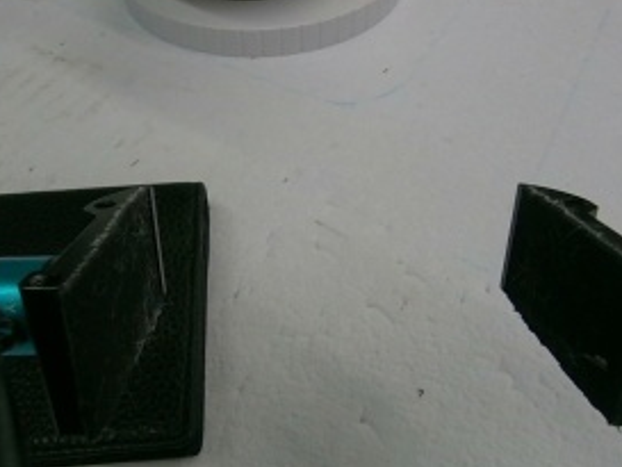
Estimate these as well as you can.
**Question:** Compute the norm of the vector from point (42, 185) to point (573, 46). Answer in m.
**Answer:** Around 0.265 m, point to point.

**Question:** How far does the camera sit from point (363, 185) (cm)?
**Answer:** Maybe 20.2 cm.

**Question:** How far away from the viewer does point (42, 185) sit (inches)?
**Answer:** About 7.9 in from the camera.

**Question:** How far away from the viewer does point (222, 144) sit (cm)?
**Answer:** Estimated at 21.6 cm.

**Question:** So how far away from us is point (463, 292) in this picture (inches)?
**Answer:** Estimated at 6.8 in.

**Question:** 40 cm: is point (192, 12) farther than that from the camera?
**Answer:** no

